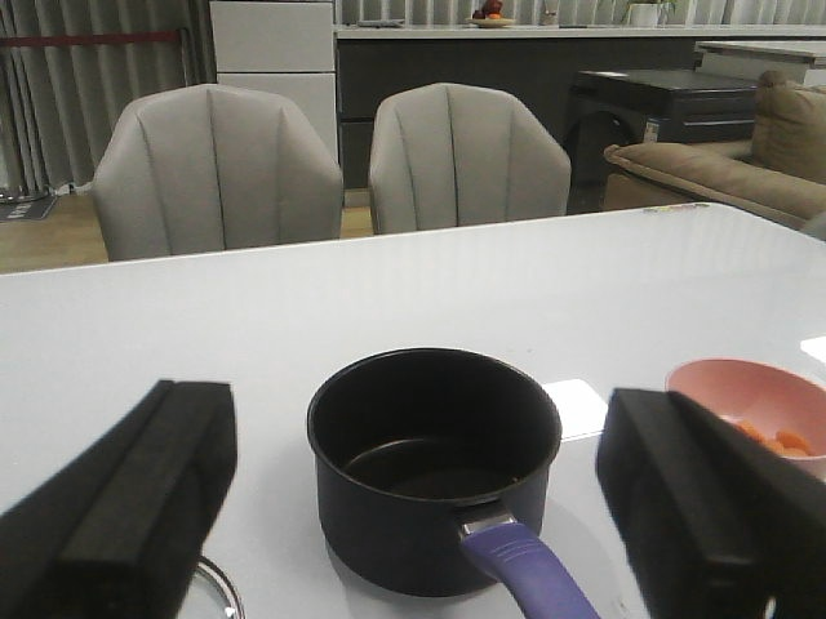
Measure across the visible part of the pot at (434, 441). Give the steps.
Actual span ~ 17.5 cm
Edge pixels: (417, 349), (463, 592)
Span in pixels = sqrt((463 - 417)**2 + (592 - 349)**2) = 247 px
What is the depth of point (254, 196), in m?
1.36
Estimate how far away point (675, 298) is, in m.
0.80
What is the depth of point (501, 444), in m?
0.49
